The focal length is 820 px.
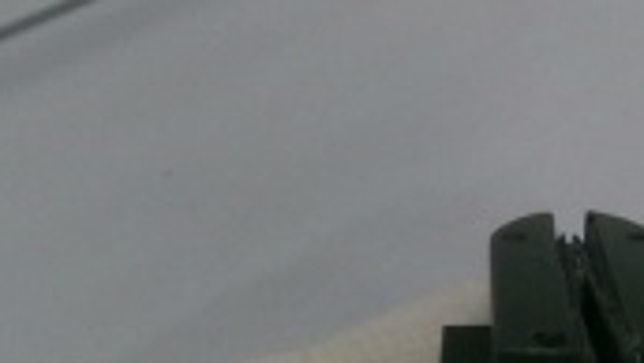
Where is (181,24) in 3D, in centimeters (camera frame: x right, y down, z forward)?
(-2.8, -3.2, 18.0)

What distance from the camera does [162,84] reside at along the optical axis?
0.566ft

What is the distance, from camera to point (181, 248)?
0.504 feet

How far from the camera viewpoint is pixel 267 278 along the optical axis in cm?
14.9

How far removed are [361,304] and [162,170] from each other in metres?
0.047

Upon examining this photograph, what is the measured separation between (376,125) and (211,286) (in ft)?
0.146

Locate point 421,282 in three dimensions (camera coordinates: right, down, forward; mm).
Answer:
(18, 18, 146)

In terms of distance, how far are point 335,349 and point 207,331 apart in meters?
0.024

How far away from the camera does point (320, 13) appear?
0.179 meters

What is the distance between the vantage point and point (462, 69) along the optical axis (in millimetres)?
169

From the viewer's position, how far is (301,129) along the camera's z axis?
0.540 ft

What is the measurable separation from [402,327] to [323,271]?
0.070 ft

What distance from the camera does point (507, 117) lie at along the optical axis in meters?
0.162

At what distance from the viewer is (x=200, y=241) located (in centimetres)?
15.4

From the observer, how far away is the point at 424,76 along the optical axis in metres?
0.169

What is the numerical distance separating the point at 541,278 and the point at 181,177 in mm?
88

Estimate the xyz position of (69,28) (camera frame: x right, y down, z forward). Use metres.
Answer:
(-0.050, -0.031, 0.181)
